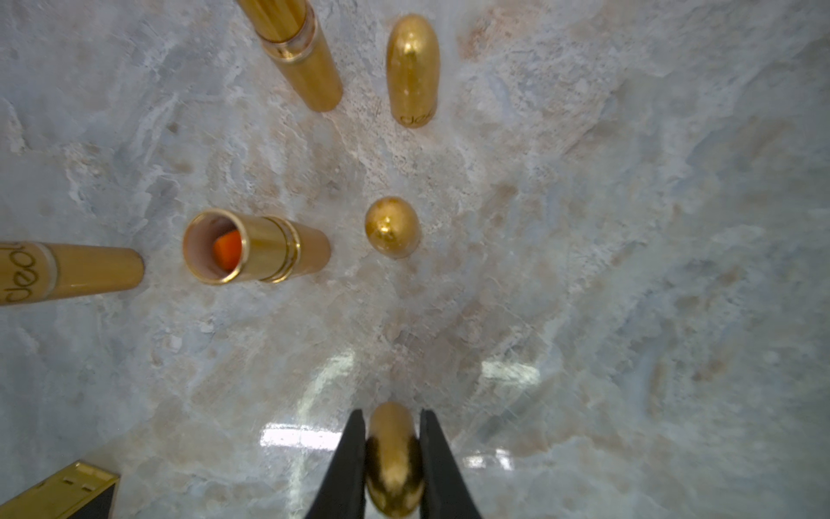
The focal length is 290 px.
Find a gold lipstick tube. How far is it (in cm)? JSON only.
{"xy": [286, 24], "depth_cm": 8.2}
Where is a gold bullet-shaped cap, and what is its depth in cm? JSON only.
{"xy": [413, 55], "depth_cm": 8.7}
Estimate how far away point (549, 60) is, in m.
0.118
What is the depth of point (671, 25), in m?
0.114
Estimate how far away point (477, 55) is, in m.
0.120
